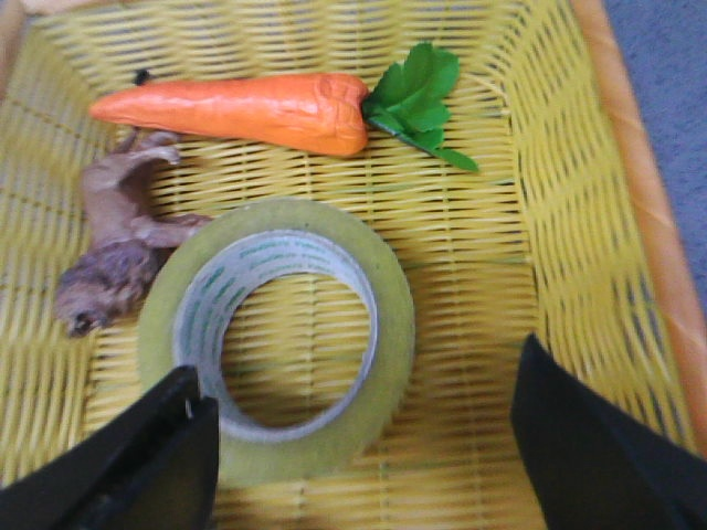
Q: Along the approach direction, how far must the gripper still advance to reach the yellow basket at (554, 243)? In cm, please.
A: 14.2 cm
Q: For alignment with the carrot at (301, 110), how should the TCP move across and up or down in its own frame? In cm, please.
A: 2.8 cm to the left / 4.2 cm up
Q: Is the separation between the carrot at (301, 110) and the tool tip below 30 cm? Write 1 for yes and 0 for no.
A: 1
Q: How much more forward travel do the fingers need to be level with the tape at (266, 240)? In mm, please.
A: 124 mm
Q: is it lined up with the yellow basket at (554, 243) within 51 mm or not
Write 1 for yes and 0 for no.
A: 0
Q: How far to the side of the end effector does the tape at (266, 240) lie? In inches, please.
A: 1.6 in to the left
